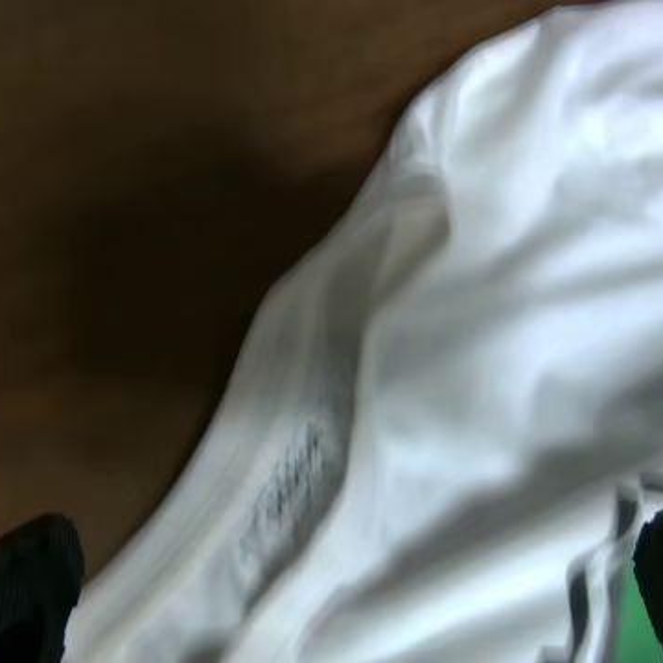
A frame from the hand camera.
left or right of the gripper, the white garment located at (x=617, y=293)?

right

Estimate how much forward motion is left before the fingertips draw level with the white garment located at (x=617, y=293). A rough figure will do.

132 millimeters

